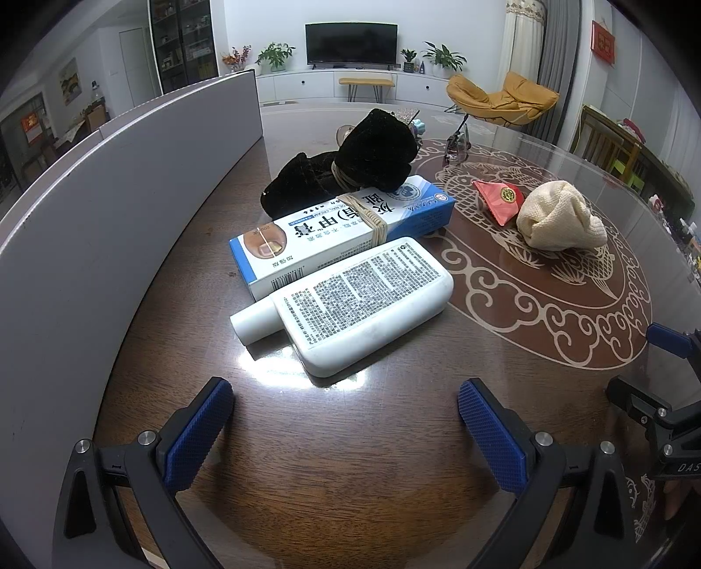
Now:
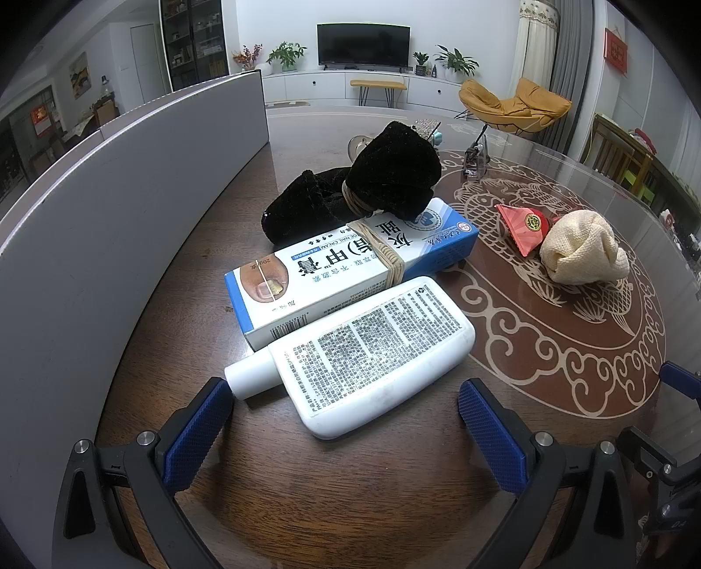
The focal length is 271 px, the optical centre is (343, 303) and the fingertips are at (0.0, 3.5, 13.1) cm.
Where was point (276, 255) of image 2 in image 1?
[275, 223]
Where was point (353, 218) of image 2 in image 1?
[342, 192]
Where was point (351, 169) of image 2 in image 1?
[339, 151]
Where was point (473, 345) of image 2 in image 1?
[452, 291]
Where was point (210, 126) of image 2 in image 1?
[207, 122]
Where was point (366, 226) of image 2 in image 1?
[354, 198]
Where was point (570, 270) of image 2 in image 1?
[544, 234]
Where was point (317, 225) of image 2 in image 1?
[310, 198]
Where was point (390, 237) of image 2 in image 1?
[374, 206]
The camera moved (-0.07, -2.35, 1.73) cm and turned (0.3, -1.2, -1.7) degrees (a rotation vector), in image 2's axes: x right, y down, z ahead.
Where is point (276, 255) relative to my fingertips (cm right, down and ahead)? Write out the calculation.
Same point in image 1: (275, 223)
Lens distortion: too large to triangulate
Estimated depth: about 14.0 cm
Right of the camera: about -3.6 cm
Down from the camera: about -2.6 cm
From the fingertips = (right, down, depth) - fingertips = (-3.6, -2.6, 14.0) - (0.0, 3.5, 13.1) = (-3.6, -6.1, 0.9) cm
Would the fingertips close on that exact spot? no
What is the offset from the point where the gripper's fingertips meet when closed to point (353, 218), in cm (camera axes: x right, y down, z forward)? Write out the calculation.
Same point in image 1: (342, 192)
Lens distortion: too large to triangulate
Estimated depth: about 15.8 cm
Right of the camera = (x - centre x) * depth / focal length = (353 - 343) * 15.8 / 271 = 0.6 cm
Down from the camera = (y - centre y) * depth / focal length = (218 - 303) * 15.8 / 271 = -5.0 cm
From the fingertips = (right, down, depth) - fingertips = (0.6, -5.0, 15.8) - (0.0, 3.5, 13.1) = (0.6, -8.5, 2.7) cm
Would the fingertips close on that exact spot? no
